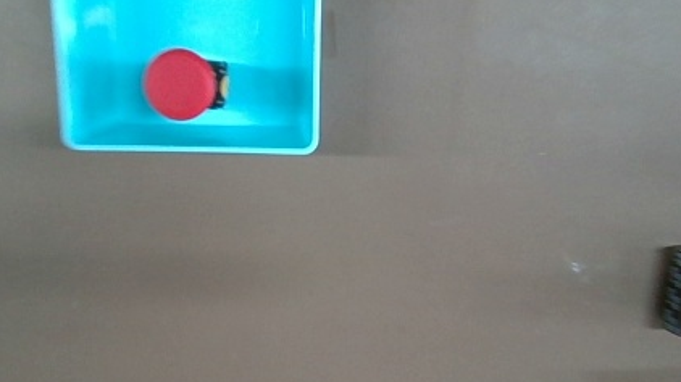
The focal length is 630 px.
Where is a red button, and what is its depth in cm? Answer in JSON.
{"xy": [179, 76], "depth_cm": 34.8}
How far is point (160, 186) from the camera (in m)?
0.439
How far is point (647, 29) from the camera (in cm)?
41.2
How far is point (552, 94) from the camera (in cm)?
42.3
